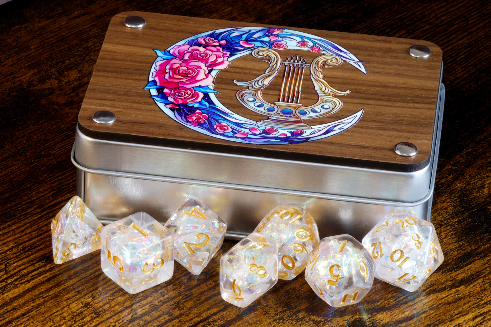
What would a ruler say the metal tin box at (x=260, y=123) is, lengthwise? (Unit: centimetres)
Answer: 10.9
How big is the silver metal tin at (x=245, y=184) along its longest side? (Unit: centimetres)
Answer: 10.6
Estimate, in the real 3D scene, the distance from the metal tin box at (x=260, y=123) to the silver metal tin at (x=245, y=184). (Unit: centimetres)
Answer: 1.9
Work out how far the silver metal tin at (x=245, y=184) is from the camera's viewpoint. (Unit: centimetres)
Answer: 31.5
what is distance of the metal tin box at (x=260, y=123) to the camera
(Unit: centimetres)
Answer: 31.8
